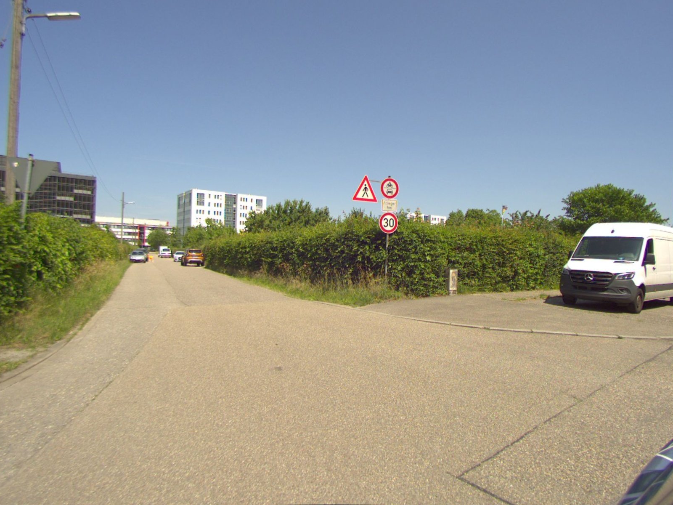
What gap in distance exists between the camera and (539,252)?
17339 mm

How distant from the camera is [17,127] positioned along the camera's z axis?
10.1 meters

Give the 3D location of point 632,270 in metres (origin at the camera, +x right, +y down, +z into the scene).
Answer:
(8.04, 0.48, 11.40)

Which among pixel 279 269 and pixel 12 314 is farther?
pixel 279 269

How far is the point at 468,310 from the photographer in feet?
33.0

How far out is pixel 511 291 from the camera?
48.4 ft

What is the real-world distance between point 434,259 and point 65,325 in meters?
9.75

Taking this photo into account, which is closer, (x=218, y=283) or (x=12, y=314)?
(x=12, y=314)

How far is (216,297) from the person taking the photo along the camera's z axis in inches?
518

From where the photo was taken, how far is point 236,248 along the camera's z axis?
24996mm

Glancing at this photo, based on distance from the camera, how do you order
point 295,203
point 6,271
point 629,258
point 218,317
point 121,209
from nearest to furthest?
point 6,271 → point 218,317 → point 629,258 → point 295,203 → point 121,209

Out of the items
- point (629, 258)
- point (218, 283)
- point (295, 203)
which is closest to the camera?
point (629, 258)

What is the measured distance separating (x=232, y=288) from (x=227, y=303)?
4.94 meters

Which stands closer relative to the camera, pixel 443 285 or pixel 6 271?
pixel 6 271

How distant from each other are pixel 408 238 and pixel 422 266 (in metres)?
0.94

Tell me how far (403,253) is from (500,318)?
3988mm

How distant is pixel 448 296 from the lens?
12.3m

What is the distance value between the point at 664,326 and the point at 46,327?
11.8 meters

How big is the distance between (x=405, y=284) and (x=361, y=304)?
6.12 feet

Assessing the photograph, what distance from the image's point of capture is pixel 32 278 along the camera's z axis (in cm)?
902

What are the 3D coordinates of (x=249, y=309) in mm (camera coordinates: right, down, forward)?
(-2073, 1312, 9945)

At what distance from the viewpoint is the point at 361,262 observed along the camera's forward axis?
12.6 m

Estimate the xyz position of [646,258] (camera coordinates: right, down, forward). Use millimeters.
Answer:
(8699, 162, 11768)
